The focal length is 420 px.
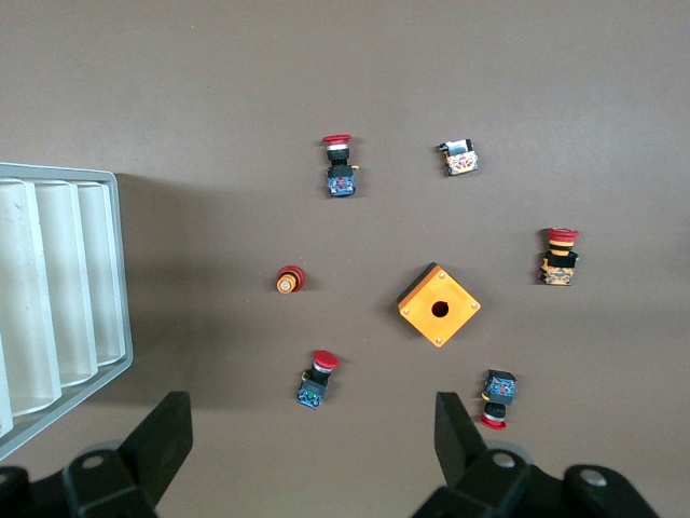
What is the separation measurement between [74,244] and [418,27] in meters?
0.50

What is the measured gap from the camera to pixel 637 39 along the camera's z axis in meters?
0.52

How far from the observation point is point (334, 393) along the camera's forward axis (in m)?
0.62

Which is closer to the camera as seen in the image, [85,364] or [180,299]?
[85,364]

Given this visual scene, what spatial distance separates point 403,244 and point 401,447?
0.31 metres

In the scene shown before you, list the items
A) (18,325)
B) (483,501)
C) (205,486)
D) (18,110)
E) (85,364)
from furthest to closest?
(205,486) > (18,110) > (85,364) > (18,325) > (483,501)

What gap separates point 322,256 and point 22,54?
479 millimetres

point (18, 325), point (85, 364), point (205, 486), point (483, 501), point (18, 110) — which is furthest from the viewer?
point (205, 486)

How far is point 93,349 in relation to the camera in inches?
20.84

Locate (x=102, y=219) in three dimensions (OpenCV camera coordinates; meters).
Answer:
(-0.325, -0.060, 0.551)

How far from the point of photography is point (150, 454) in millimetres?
118

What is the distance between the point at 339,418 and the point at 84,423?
396mm

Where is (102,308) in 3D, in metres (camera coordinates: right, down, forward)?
(-0.330, 0.059, 0.559)

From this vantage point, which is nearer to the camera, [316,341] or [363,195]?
[363,195]

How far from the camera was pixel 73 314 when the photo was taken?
510 millimetres

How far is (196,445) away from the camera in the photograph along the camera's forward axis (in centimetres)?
64.2

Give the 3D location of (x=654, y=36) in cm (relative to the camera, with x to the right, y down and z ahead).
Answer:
(38.2, -28.4, 51.8)

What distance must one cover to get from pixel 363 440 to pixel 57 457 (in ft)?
1.59

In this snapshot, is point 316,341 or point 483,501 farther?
point 316,341

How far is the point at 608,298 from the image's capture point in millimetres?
578

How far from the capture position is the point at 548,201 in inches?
21.98

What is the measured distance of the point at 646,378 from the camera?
597 mm

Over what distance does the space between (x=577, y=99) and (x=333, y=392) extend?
51.8 cm
